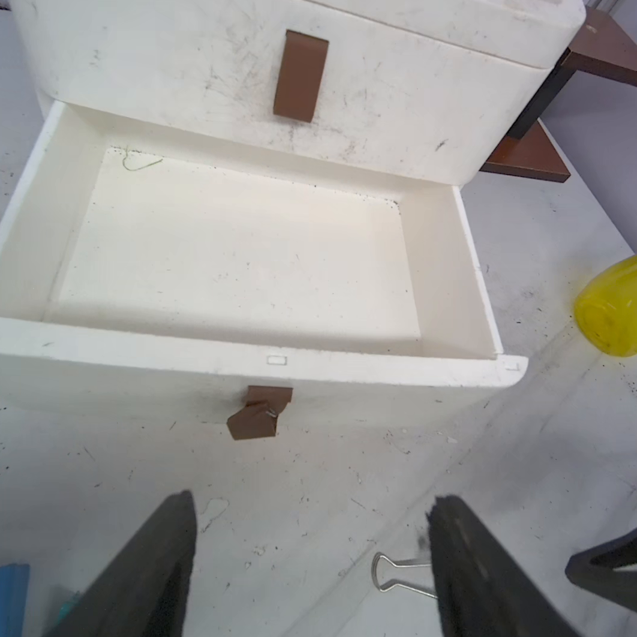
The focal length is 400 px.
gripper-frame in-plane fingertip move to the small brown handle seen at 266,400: 2.5 cm to the left, then 4.2 cm down.
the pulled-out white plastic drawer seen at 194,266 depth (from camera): 26.0 cm.
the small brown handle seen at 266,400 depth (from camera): 19.1 cm.
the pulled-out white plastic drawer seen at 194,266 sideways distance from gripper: 8.1 cm to the left.
